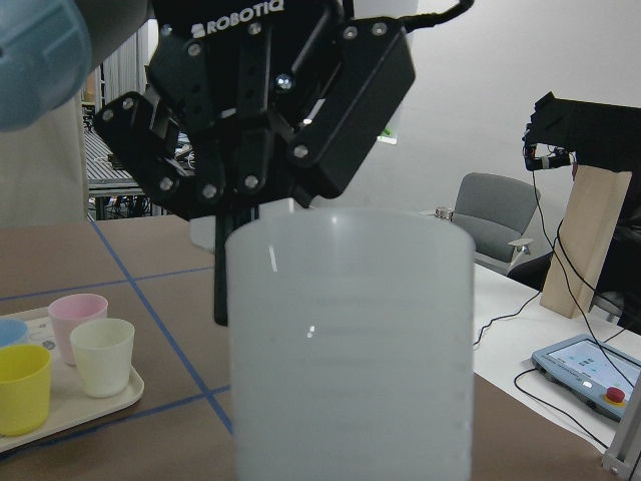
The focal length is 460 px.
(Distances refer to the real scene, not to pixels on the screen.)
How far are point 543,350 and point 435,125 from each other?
233.1 centimetres

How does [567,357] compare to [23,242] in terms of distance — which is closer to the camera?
[567,357]

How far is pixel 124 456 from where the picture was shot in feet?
1.726

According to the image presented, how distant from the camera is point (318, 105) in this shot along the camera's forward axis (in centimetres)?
18.1

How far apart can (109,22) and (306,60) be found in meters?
0.088

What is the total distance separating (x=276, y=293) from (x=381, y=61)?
0.091 meters

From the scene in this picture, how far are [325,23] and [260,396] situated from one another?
0.131 metres

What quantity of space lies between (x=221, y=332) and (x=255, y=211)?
2.184 ft

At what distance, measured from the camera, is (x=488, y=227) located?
2.514 meters

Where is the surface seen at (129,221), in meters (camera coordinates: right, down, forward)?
(-0.526, -0.046, 1.268)

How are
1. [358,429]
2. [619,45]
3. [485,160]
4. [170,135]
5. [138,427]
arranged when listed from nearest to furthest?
[358,429] → [170,135] → [138,427] → [619,45] → [485,160]

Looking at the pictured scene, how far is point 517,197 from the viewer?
2.438 meters

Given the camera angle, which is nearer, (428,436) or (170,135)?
(428,436)

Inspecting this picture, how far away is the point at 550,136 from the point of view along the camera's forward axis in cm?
123.3

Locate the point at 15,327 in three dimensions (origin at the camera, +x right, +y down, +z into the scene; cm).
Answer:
(-40.2, 11.6, 60.6)

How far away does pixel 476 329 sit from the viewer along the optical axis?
3.679ft

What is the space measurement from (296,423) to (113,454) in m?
0.506

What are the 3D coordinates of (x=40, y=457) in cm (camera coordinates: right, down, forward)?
(-31.2, 24.2, 51.1)

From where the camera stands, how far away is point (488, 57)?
271.9 centimetres

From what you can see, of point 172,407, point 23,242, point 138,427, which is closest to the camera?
point 138,427

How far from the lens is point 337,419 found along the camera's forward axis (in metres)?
0.120

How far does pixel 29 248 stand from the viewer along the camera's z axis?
1.041 metres
